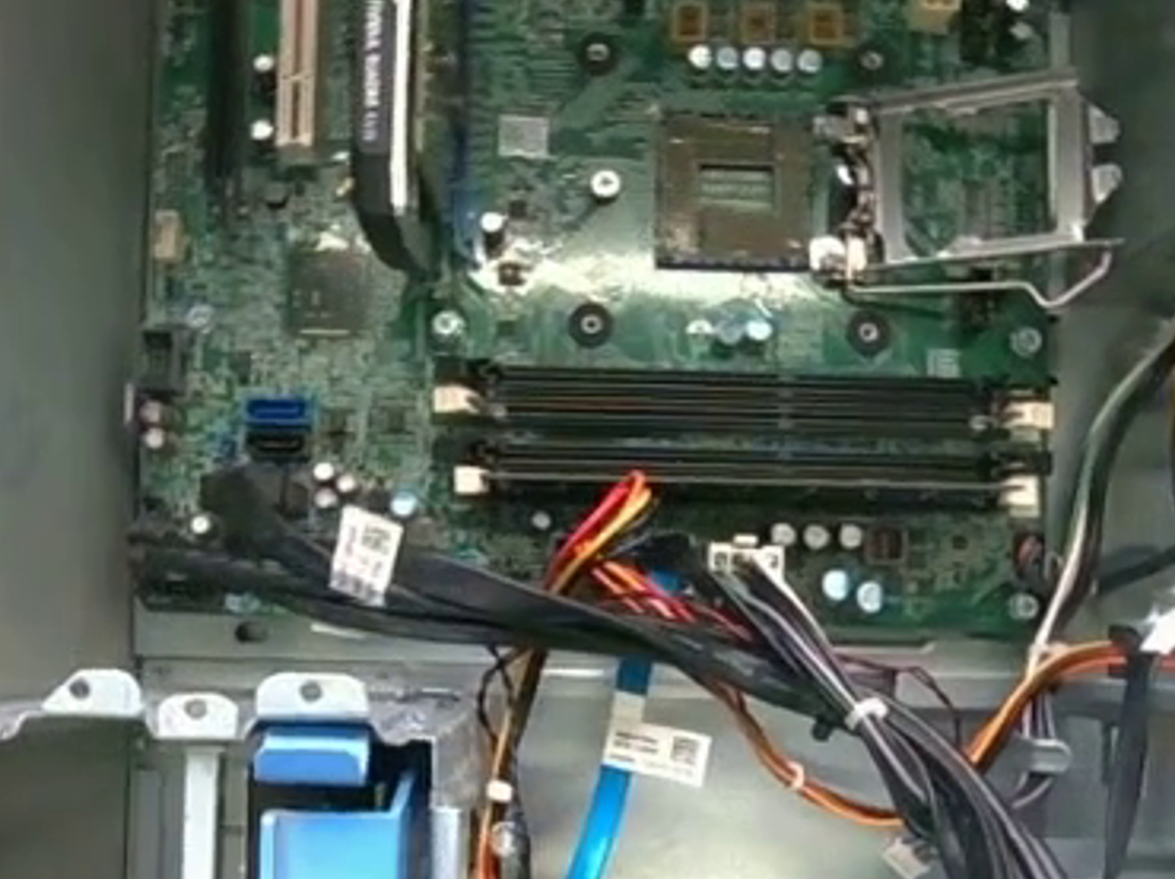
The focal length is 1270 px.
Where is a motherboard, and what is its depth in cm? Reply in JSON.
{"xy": [595, 153], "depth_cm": 34.0}
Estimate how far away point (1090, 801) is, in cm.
30.6
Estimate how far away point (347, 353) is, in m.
0.337
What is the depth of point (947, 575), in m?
0.339
